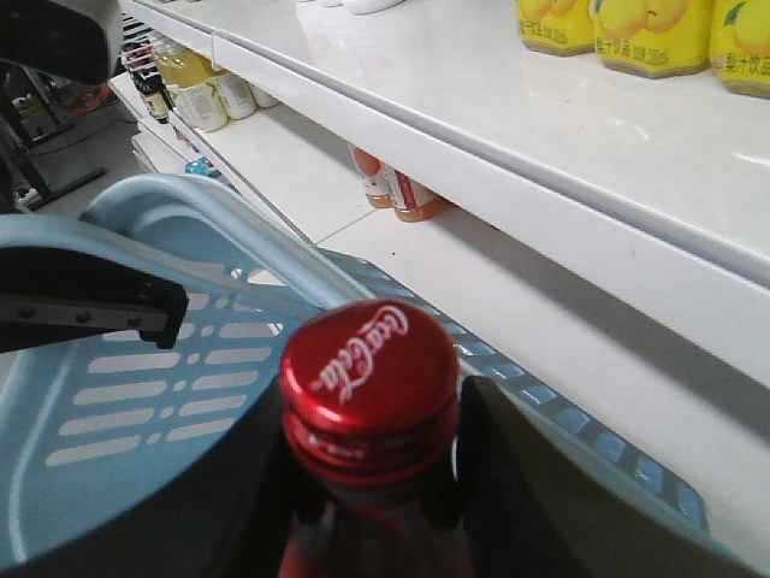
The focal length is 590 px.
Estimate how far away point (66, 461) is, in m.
0.27
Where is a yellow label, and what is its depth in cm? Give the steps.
Pixel: (653, 39)
Edge pixels: (596, 38), (708, 38)
Apparent span = 708 − 596 = 112 px
Real span ≈ 5.4 cm
Distance from the camera = focal length × real span / apparent span = 590 × 5.4 / 112 = 28.4 cm
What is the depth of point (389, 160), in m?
0.40
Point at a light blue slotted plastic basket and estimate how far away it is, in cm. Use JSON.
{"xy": [108, 414], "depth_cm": 29.2}
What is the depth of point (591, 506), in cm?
7.4
